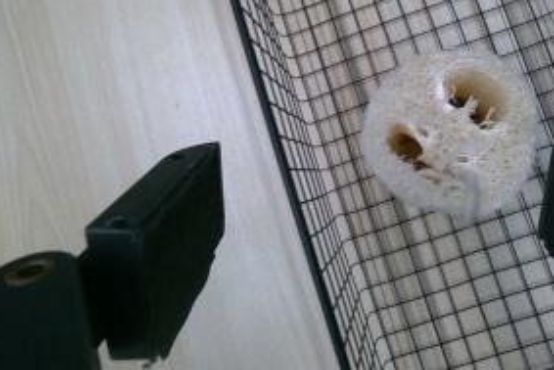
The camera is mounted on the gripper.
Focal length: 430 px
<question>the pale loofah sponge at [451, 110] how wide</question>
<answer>5.7 cm</answer>
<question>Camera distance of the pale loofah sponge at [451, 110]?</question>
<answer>15.1 cm</answer>
